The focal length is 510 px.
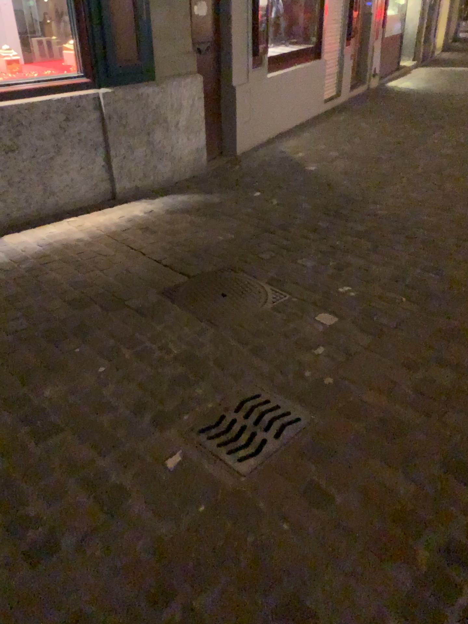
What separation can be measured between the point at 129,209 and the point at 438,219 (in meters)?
2.28

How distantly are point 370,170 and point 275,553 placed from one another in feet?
13.3

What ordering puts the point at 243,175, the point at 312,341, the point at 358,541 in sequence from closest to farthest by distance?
the point at 358,541 < the point at 312,341 < the point at 243,175

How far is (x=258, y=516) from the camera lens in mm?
1502

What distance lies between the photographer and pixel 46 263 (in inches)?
119

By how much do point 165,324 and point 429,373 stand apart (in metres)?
1.20

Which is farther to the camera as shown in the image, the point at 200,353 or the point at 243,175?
the point at 243,175

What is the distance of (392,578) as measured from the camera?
4.33 ft

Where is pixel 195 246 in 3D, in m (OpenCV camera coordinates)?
(-0.24, -0.38, 3.25)

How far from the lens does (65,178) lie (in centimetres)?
363

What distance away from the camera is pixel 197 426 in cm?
185

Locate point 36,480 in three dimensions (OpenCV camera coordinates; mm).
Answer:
(-622, 554, 1615)

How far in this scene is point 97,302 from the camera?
262 centimetres

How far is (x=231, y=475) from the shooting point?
1643mm

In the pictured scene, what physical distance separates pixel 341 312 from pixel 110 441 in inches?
52.5

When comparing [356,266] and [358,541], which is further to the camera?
[356,266]

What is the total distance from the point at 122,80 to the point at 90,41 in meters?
0.33

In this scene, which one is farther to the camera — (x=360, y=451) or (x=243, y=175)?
(x=243, y=175)

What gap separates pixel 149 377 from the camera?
2.09 m

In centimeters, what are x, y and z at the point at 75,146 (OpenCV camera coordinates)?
(-111, -112, 359)

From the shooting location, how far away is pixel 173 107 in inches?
161

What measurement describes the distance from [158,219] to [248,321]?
4.88 feet

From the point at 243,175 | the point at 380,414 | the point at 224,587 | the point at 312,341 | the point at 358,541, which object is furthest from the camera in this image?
the point at 243,175
